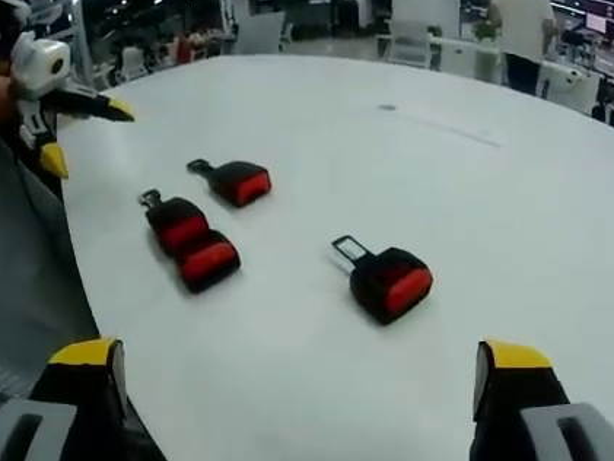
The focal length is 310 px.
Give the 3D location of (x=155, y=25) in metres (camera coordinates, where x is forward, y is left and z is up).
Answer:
(4.527, 2.919, 4.012)

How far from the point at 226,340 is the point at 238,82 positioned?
0.979m

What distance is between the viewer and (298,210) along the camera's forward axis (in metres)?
0.352

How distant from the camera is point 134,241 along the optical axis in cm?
31.4

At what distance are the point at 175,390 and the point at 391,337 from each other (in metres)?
0.159

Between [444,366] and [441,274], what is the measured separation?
9.5cm

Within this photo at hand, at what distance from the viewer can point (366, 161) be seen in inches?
17.96

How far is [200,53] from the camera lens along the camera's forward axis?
4218 mm

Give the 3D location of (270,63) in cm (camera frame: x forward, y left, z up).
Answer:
(130.8, 16.4, 79.3)

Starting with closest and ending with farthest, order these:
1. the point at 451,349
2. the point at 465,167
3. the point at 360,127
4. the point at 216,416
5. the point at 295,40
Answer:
the point at 216,416 < the point at 451,349 < the point at 465,167 < the point at 360,127 < the point at 295,40

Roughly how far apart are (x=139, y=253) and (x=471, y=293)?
33.2 centimetres

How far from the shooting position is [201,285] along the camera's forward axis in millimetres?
249

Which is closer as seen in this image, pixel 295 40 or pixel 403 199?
pixel 403 199

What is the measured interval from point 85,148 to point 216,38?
4.672 meters

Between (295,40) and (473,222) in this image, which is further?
(295,40)

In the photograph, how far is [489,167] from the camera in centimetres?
44.0

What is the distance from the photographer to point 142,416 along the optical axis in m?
0.159

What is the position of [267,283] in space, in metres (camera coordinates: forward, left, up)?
(0.264, 0.034, -0.046)

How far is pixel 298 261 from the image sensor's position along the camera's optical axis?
284 millimetres

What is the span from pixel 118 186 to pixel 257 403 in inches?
15.91

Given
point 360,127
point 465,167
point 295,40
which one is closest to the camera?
point 465,167

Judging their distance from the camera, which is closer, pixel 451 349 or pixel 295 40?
pixel 451 349

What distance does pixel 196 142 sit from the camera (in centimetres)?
54.2
